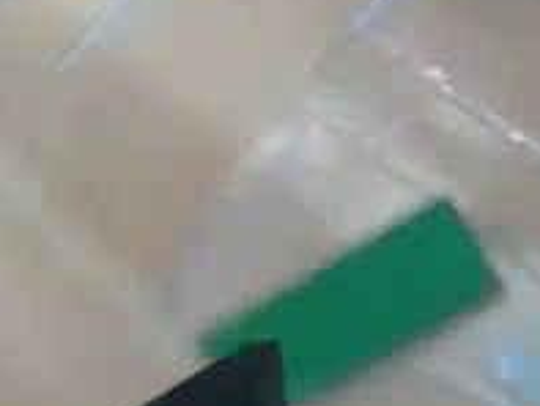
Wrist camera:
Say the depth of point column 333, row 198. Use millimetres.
233 mm.
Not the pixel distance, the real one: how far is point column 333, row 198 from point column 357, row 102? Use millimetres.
27 mm.
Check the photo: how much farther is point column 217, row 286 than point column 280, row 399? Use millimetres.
136 mm.
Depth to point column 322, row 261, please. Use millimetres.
229 mm.
